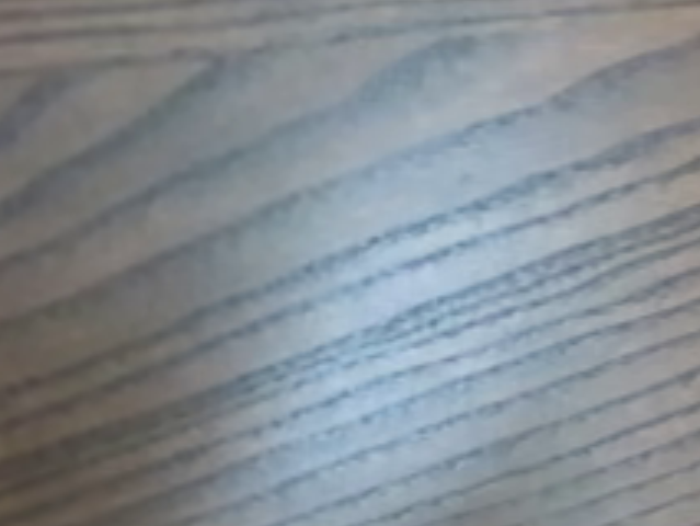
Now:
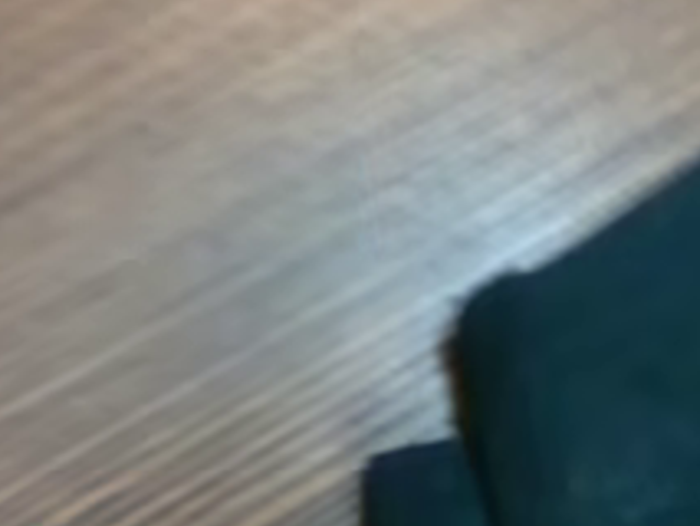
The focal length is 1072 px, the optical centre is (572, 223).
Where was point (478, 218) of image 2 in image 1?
out of view
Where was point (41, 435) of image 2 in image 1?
out of view
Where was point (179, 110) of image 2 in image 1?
out of view
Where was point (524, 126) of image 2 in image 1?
out of view
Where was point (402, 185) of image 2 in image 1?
out of view
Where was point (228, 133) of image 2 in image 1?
out of view
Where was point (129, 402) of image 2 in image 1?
out of view
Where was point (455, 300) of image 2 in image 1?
out of view
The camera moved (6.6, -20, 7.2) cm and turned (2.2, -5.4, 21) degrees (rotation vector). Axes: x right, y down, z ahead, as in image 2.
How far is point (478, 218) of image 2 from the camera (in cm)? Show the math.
Match in image 1: out of view, so can't triangulate
Estimated depth ~ 22.9 cm
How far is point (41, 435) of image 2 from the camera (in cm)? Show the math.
Match in image 1: out of view, so can't triangulate
Estimated depth ~ 20.6 cm
